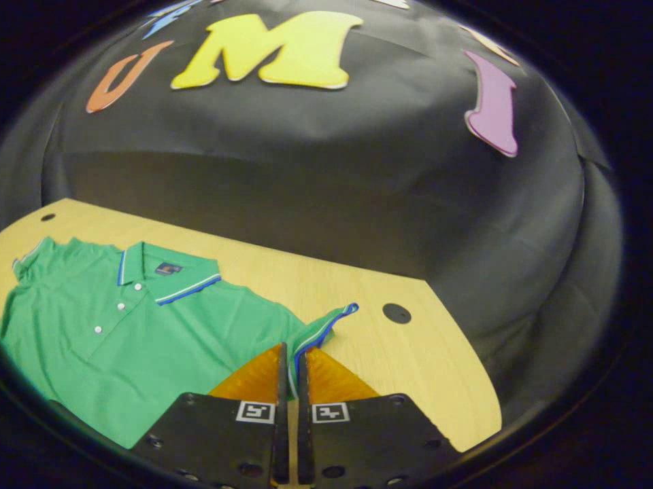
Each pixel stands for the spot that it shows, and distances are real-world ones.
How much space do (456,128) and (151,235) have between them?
60.4cm

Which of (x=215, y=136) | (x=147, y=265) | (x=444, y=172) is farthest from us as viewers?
(x=444, y=172)

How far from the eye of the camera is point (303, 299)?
0.996 feet

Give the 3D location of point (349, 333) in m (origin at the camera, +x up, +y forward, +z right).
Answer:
(-0.131, 0.263, 0.034)

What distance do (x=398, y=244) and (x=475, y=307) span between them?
28.7 centimetres

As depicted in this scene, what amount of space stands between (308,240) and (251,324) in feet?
0.729

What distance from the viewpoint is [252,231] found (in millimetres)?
393

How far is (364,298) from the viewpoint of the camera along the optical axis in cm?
34.7

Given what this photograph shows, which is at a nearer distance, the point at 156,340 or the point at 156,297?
the point at 156,340

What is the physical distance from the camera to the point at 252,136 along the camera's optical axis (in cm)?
28.7

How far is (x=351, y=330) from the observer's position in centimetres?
26.9

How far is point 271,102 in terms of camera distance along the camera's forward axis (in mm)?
265

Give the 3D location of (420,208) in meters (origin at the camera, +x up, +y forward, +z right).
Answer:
(0.073, 0.356, 0.169)

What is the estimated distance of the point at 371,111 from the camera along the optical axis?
270 mm

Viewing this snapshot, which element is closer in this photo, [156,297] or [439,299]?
[156,297]

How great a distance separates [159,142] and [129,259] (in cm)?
25.2

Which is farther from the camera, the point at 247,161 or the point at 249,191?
the point at 249,191

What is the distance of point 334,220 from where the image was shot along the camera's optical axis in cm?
37.8

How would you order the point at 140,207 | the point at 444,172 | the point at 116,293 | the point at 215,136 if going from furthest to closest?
the point at 140,207 → the point at 444,172 → the point at 215,136 → the point at 116,293

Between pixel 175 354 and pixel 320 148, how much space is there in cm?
35.4

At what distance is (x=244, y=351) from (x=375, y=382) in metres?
0.152

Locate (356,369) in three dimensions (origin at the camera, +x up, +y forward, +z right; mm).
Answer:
(-160, 209, 39)

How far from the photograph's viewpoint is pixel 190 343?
0.164 metres
